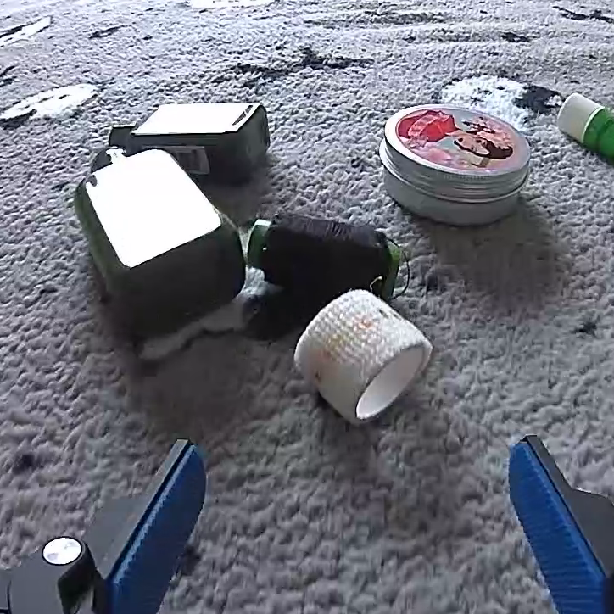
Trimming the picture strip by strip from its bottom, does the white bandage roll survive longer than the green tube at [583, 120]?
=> no
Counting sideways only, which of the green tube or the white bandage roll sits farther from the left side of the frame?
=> the green tube
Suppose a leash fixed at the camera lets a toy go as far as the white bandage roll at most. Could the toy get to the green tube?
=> no
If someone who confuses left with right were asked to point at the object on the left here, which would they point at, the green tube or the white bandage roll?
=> the green tube
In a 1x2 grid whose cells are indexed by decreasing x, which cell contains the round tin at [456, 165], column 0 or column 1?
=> column 0
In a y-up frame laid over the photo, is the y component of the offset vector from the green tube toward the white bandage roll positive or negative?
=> negative
